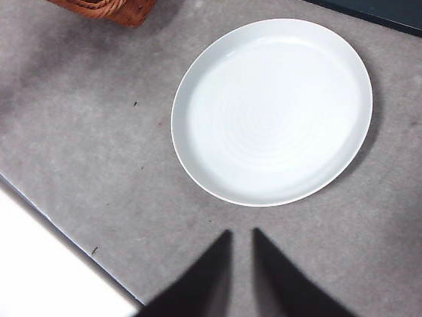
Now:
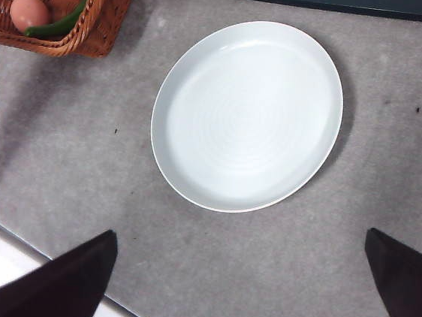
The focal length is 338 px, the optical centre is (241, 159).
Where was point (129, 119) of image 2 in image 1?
[150, 94]
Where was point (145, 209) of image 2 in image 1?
[152, 186]
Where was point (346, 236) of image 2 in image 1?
[350, 249]
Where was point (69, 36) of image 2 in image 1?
[106, 0]
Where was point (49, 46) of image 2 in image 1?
[84, 7]
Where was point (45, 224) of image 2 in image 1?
[49, 183]
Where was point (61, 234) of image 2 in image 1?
[64, 196]
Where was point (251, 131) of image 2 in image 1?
[273, 128]
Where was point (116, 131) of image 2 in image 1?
[135, 103]
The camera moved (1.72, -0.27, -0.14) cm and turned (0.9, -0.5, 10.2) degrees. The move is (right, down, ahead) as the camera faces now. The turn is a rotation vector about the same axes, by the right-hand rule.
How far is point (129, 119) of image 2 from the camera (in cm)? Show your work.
Match in image 1: (150, 94)
Lens distortion: small
With the camera's turn undone = (150, 94) rotated by (-0.9, 0.5, -10.2) degrees = (144, 116)
Disparity in x = 144 - 129 = 15 px
Pixels from centre = 144 - 241 = -97 px
Depth = (focal length · move right - pixels from centre · move ahead) / disparity = (338 · 1.72 - (-97) · (-0.14)) / 15 = (581.36 - 13.58) / 15 = 567.78 / 15 = 37.9 cm
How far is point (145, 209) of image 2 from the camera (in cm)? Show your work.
Match in image 1: (152, 186)
Lens distortion: small
With the camera's turn undone = (152, 186) rotated by (-0.9, 0.5, -10.2) degrees = (162, 206)
Disparity in x = 162 - 145 = 17 px
Pixels from centre = 162 - 241 = -79 px
Depth = (focal length · move right - pixels from centre · move ahead) / disparity = (338 · 1.72 - (-79) · (-0.14)) / 17 = (581.36 - 11.06) / 17 = 570.3 / 17 = 33.5 cm
